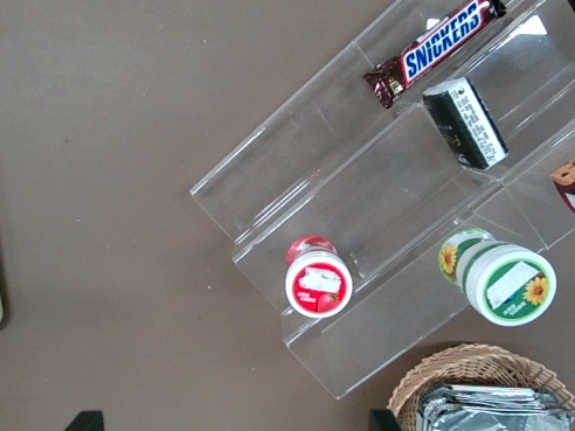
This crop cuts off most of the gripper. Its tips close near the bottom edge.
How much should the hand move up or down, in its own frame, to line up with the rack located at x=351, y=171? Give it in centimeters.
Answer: Move the gripper 10.1 cm up.
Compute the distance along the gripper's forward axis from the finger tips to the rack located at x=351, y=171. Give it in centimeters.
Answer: 29.9 cm in the pointing direction.
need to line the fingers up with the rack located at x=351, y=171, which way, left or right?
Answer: Easy: right.
